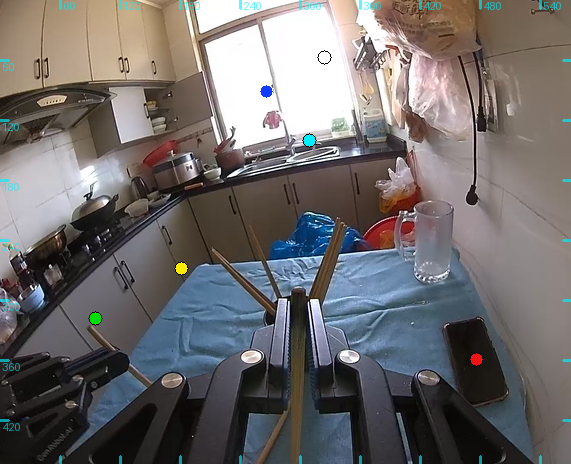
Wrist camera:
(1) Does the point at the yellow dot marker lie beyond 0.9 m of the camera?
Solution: Yes.
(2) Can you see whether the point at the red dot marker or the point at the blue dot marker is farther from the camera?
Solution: The point at the blue dot marker.
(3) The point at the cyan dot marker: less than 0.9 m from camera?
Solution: No.
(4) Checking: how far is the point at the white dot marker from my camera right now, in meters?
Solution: Approx. 1.65 m.
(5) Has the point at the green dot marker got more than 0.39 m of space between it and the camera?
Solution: Yes.
